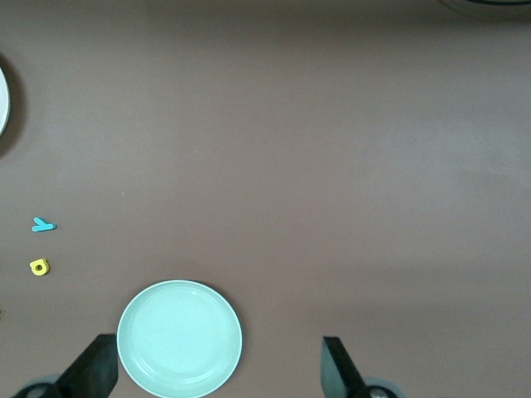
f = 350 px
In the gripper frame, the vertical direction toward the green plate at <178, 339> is down.
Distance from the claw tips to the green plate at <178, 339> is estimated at 44 centimeters.
